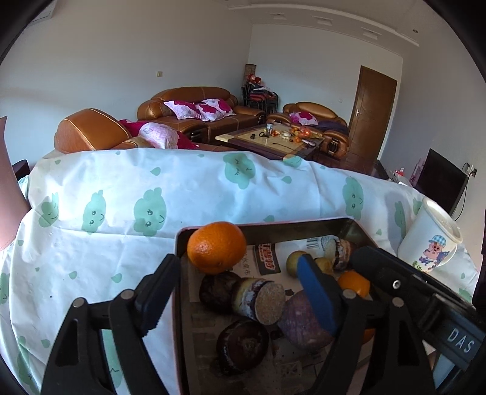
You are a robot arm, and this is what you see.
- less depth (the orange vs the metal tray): orange
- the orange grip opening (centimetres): 4.6
